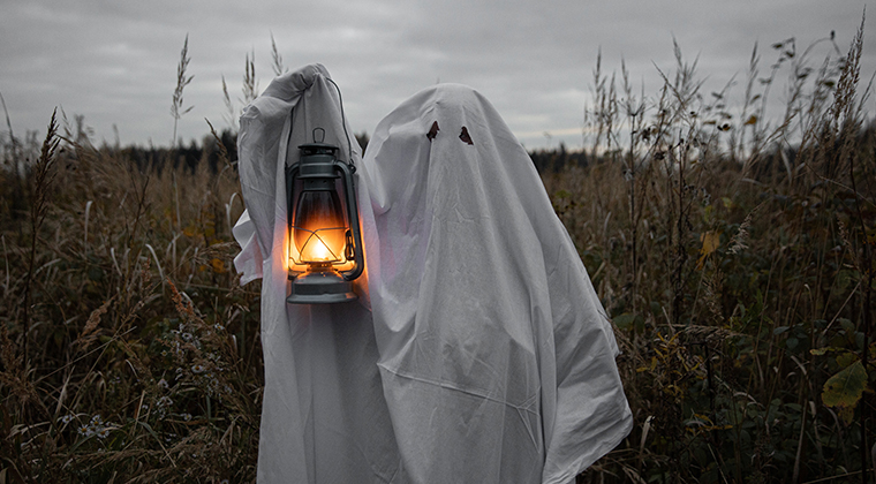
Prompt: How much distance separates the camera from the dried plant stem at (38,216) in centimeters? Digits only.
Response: 112.4

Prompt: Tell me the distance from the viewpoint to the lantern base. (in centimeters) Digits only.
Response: 87.5

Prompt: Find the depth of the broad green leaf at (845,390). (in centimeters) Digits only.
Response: 101.8

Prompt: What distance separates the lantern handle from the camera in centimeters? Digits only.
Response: 97.7

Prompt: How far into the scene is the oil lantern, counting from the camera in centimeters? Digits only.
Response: 91.5

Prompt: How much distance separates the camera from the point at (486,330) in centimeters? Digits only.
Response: 92.5

